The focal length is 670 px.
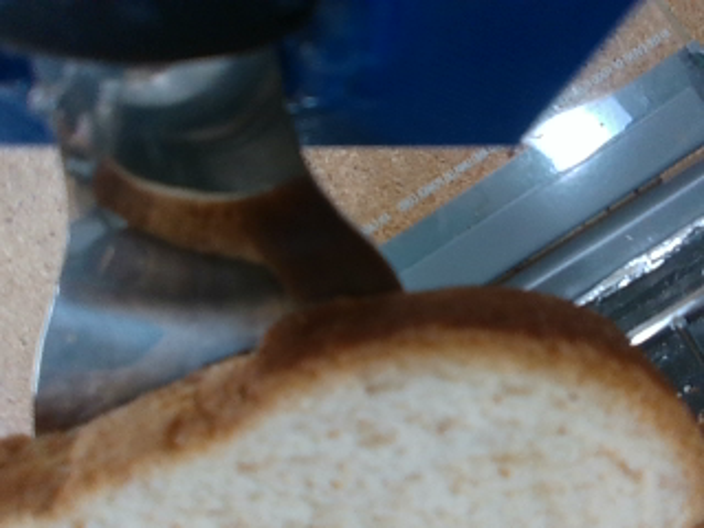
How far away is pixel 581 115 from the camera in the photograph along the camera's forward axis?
16.8cm

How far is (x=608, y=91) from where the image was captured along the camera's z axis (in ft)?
0.550

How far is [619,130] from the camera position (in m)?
0.168

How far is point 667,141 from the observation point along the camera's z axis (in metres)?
0.168
